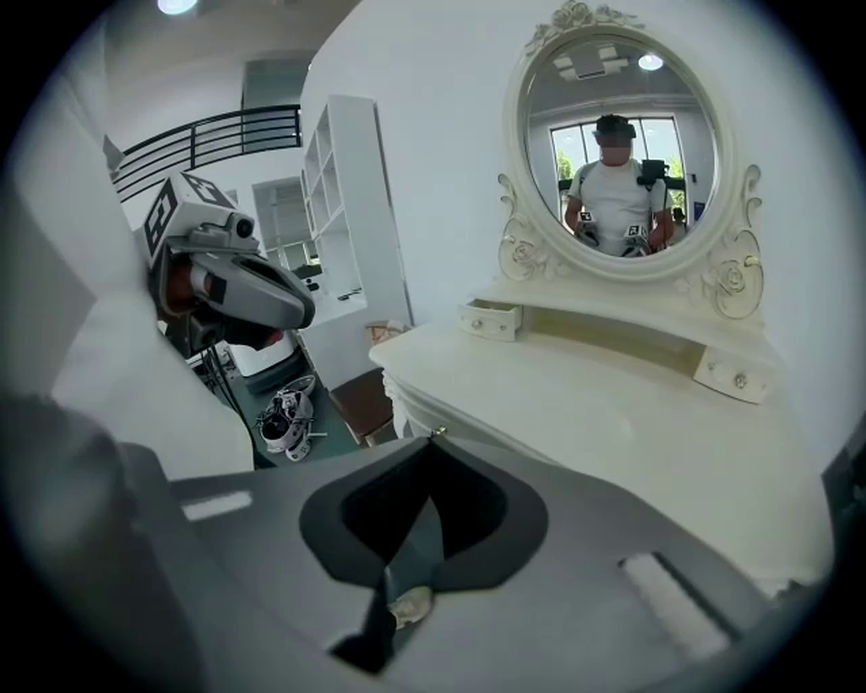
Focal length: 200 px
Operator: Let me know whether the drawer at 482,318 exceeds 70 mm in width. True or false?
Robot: True
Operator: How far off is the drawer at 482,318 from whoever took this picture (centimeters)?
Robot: 52.8 cm
